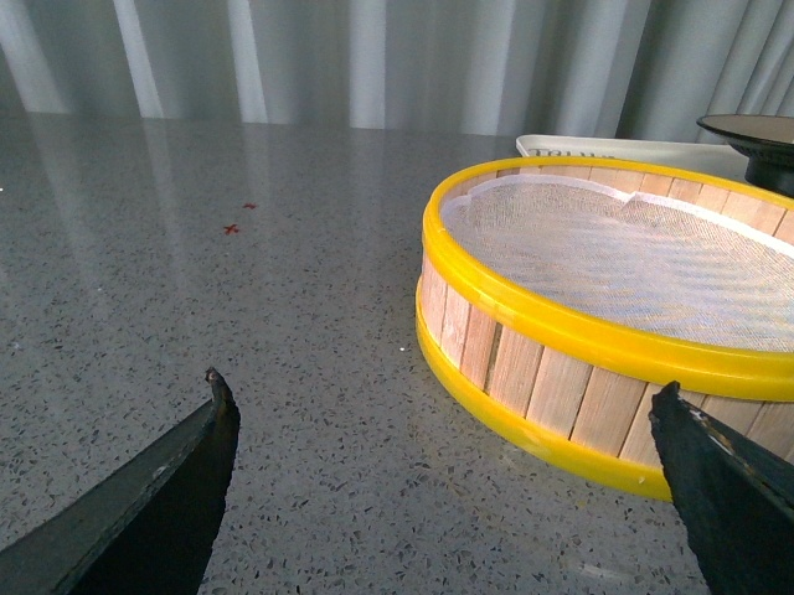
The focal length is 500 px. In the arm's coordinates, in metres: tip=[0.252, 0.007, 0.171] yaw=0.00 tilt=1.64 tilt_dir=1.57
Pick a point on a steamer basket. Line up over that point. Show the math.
Steamer basket: at (563, 381)
Spot straight below the gripper: below the picture
Error right in the picture: about 0.053 m
Error up in the picture: about 0.066 m
Picture right, in the arm's axes = (cos(yaw), sin(yaw)) = (cos(0.00), sin(0.00)) = (1.000, 0.000)
Picture up, in the arm's axes = (-sin(yaw), cos(yaw)) = (0.000, 1.000)
Move = error right * picture right + error up * picture up = 0.053 * (1.000, 0.000) + 0.066 * (0.000, 1.000) = (0.053, 0.066) m
Target = tip + move = (0.252, 0.007) + (0.053, 0.066) = (0.305, 0.073) m
Distance to move = sqrt(0.053^2 + 0.066^2) = 0.085 m
Lined up already (within 0.02 m)? 0.085 >= 0.02, so no
